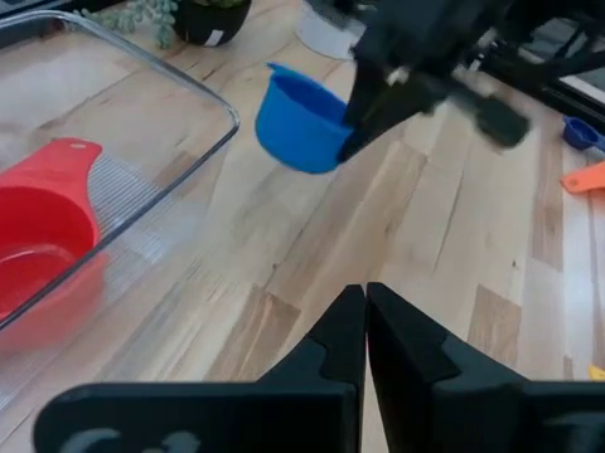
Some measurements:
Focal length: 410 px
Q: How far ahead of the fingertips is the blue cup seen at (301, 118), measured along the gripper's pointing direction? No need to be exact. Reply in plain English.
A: The gripper's remaining advance to be level with the blue cup seen at (301, 118) is 19 centimetres.
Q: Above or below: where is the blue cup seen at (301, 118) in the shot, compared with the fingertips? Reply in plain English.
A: In the shot, the blue cup seen at (301, 118) is above the fingertips.
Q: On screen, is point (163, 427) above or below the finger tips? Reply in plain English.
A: Point (163, 427) appears below the finger tips in the photo.
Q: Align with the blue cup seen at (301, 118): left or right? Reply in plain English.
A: Relative to the end effector, the blue cup seen at (301, 118) falls on the left.
